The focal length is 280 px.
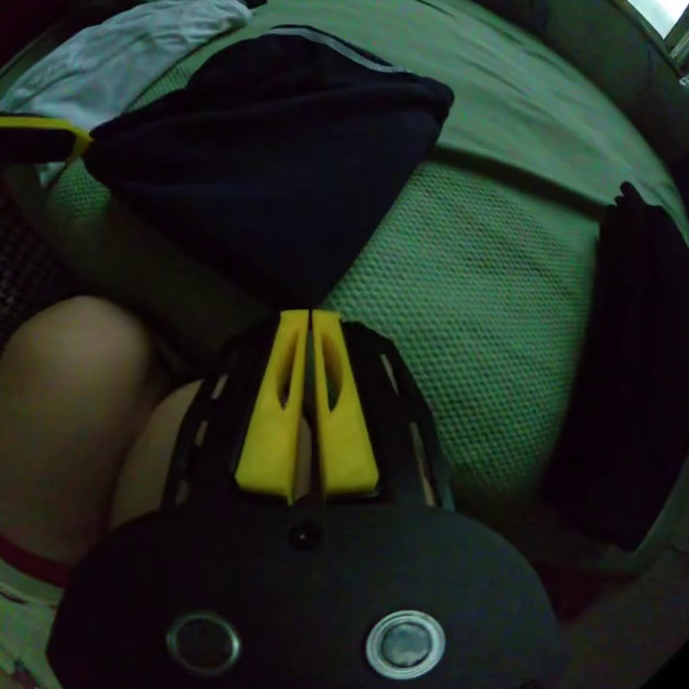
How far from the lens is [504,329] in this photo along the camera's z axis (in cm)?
24.1

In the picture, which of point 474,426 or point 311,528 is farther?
point 474,426

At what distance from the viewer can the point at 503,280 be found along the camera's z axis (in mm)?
253

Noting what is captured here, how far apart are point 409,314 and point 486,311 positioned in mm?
79

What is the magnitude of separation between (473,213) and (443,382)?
177 millimetres

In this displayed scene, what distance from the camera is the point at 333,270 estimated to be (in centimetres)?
21.3

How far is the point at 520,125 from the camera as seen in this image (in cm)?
30.0

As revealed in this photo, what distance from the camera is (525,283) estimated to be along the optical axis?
257mm

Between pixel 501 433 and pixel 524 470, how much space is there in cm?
5.3

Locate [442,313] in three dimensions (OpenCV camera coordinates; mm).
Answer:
(84, -26, 231)

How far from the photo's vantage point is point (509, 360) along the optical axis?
0.236m

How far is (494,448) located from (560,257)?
229 millimetres

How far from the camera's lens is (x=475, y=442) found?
22.4cm

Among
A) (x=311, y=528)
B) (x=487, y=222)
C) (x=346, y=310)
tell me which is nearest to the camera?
(x=311, y=528)

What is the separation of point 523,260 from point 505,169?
0.116 m

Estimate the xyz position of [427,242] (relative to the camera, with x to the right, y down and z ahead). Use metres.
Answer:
(0.078, -0.093, 0.243)

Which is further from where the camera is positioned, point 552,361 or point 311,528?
point 552,361

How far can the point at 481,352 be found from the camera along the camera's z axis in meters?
0.231

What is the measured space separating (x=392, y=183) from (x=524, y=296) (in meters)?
0.174

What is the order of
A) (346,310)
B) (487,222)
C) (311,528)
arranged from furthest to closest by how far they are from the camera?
1. (487,222)
2. (346,310)
3. (311,528)

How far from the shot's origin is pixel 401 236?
239 mm

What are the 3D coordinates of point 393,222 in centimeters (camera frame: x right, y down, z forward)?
(4.7, -11.0, 23.9)

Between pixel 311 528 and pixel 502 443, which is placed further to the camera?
pixel 502 443
